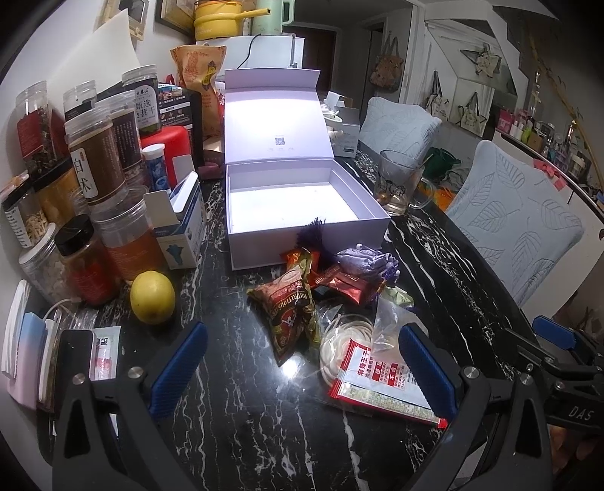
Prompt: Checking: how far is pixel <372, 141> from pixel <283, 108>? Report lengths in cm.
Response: 58.9 centimeters

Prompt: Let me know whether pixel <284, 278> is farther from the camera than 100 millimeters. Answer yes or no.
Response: yes

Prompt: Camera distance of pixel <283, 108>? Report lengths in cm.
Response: 44.8 centimeters

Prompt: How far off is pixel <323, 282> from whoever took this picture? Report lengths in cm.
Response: 26.1 centimeters

